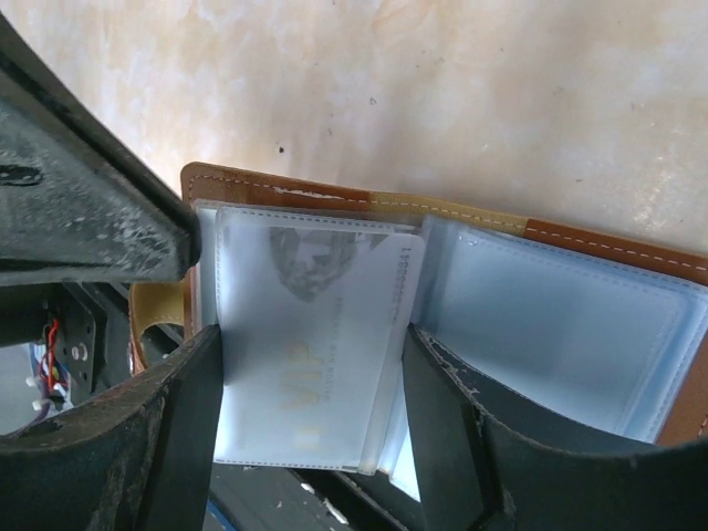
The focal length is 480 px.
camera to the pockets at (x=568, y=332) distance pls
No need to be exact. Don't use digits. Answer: one hundred twenty-eight millimetres
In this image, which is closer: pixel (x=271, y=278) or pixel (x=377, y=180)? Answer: pixel (x=271, y=278)
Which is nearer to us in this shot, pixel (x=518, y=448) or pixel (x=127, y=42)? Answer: pixel (x=518, y=448)
